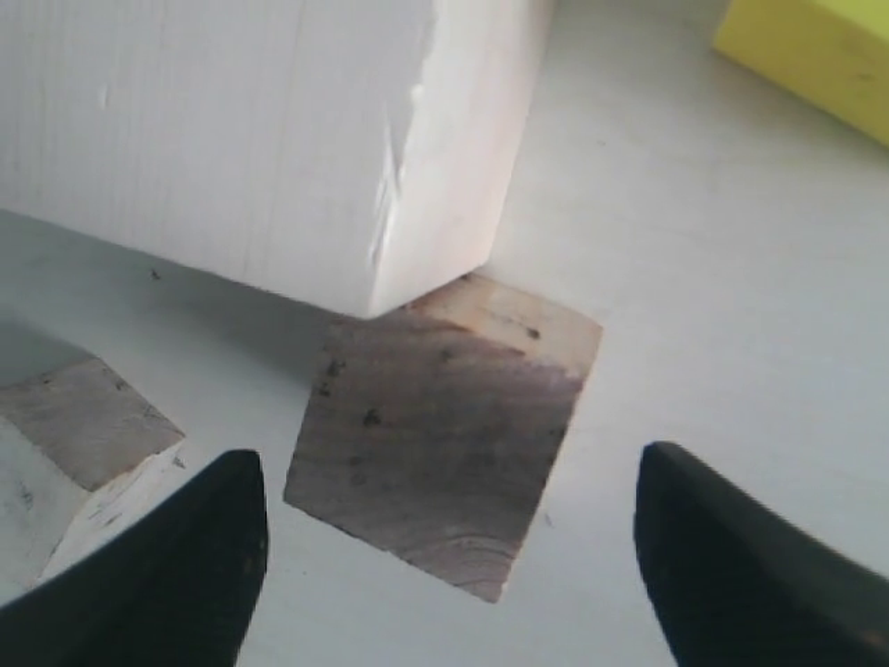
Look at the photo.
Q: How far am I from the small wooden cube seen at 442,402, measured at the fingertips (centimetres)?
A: Looks like 1.7 cm.
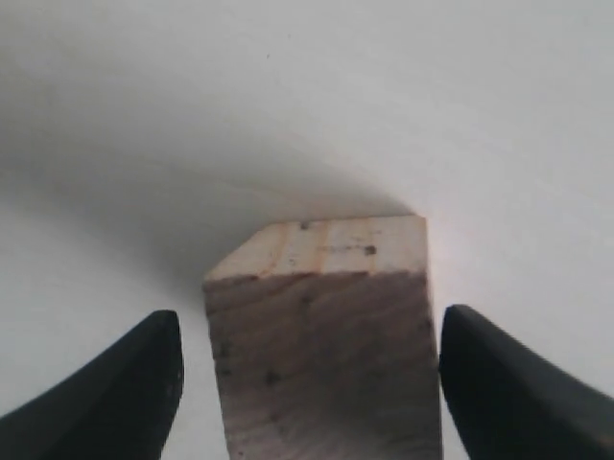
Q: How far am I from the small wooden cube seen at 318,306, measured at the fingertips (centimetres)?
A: Looks like 2.5 cm.
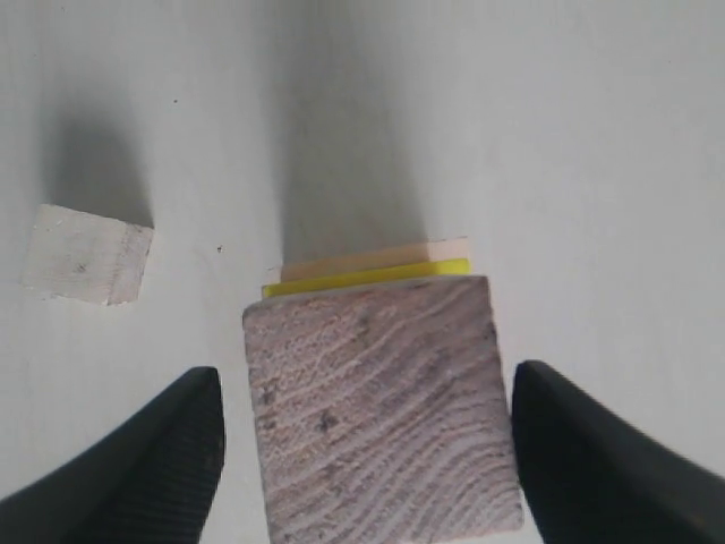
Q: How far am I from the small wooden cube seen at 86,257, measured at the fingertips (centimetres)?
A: Looks like 18.5 cm.
